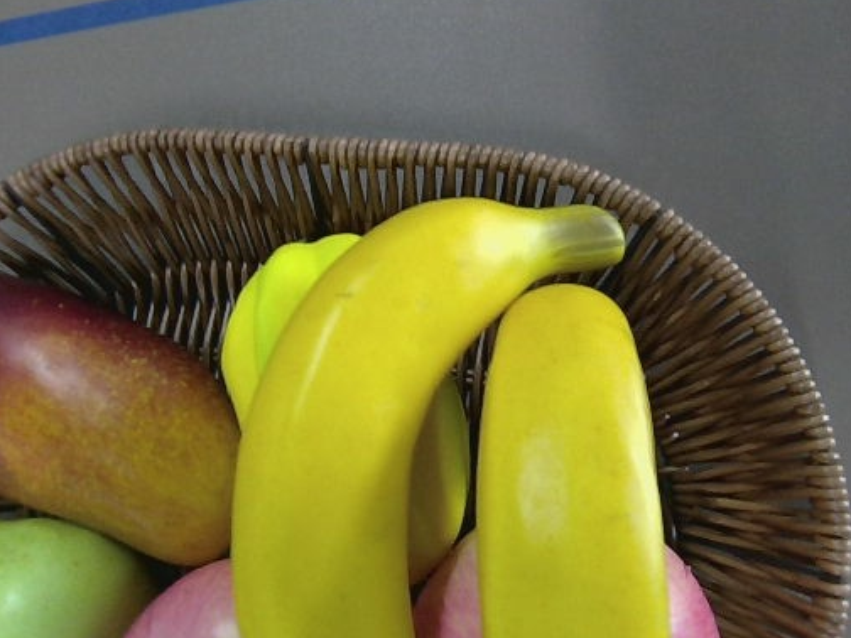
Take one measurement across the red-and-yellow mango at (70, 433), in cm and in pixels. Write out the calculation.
Actual span ~ 6.1 cm
Opposite edges: (40, 511), (117, 314)
Span in pixels = sqrt((117 - 40)**2 + (511 - 314)**2) = 212 px
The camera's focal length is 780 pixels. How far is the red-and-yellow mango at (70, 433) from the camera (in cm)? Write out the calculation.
Depth = focal length * actual span / span in pixels = 780 * 6.1 / 212 = 22.4 cm
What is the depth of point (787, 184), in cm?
25.4
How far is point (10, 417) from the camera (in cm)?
21.6
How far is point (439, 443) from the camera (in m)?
0.205
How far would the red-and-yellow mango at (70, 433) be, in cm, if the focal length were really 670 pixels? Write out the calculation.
Depth = focal length * actual span / span in pixels = 670 * 6.1 / 212 = 19.3 cm
